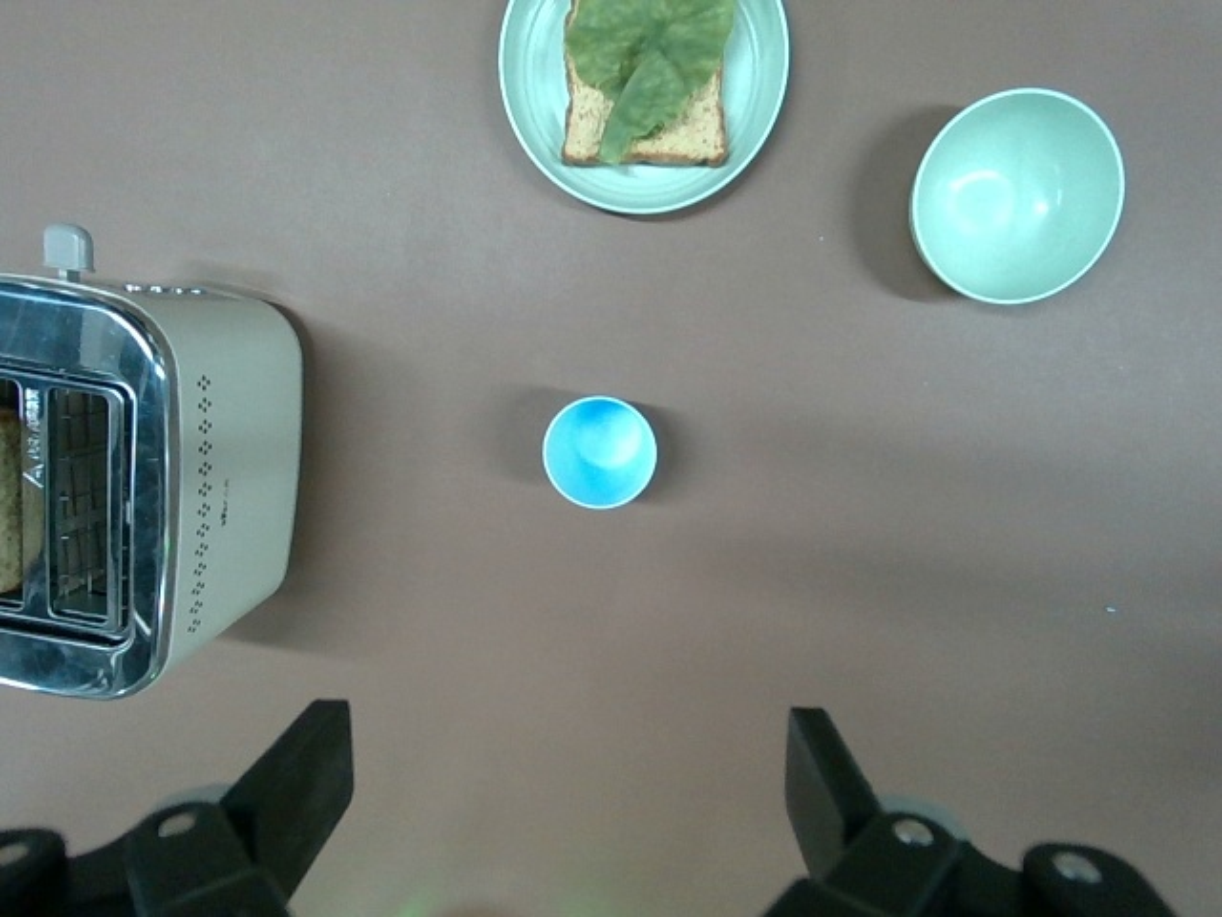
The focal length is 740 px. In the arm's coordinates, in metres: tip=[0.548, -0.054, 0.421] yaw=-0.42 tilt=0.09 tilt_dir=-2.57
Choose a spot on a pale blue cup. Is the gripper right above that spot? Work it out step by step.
Pale blue cup: at (600, 444)
Where the gripper would land: (631, 459)
Gap right in the image ~ -0.024 m
Gap up in the image ~ 0.011 m
Image right, in the arm's axes = (cos(yaw), sin(yaw)) = (cos(-0.42), sin(-0.42)) = (0.913, -0.408)
Image up, in the arm's axes = (-sin(yaw), cos(yaw)) = (0.408, 0.913)
Move = gap right * image right + gap up * image up = -0.024 * (0.913, -0.408) + 0.011 * (0.408, 0.913) = (-0.017, 0.020) m
Goal = tip + move = (0.548, -0.054) + (-0.017, 0.020) = (0.531, -0.034) m
Distance to move = sqrt((-0.017)**2 + 0.020**2) = 0.026 m
Lined up (within 0.02 m)? 0.026 >= 0.02, so no
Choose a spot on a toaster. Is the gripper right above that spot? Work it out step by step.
Toaster: at (149, 396)
Where the gripper would land: (631, 459)
Gap right in the image ~ -0.261 m
Gap up in the image ~ 0.064 m
Image right, in the arm's axes = (cos(yaw), sin(yaw)) = (cos(-0.42), sin(-0.42)) = (0.913, -0.408)
Image up, in the arm's axes = (-sin(yaw), cos(yaw)) = (0.408, 0.913)
Move = gap right * image right + gap up * image up = -0.261 * (0.913, -0.408) + 0.064 * (0.408, 0.913) = (-0.212, 0.165) m
Goal = tip + move = (0.548, -0.054) + (-0.212, 0.165) = (0.336, 0.111) m
Distance to move = sqrt((-0.212)**2 + 0.165**2) = 0.269 m
Lined up (within 0.02 m)? 0.269 >= 0.02, so no
